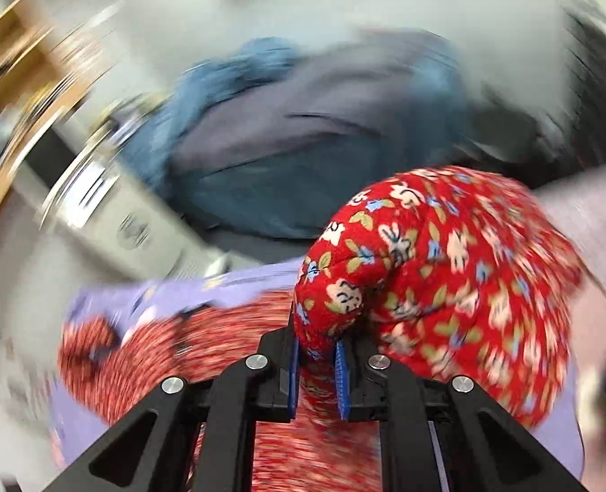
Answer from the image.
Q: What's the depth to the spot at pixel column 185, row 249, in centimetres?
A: 127.8
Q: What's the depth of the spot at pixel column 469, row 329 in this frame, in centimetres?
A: 9.3
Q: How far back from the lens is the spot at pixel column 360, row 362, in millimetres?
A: 81
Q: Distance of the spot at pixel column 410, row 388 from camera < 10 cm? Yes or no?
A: Yes
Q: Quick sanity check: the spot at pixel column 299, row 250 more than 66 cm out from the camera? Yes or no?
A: Yes
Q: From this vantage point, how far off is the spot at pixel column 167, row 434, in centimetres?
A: 4.9
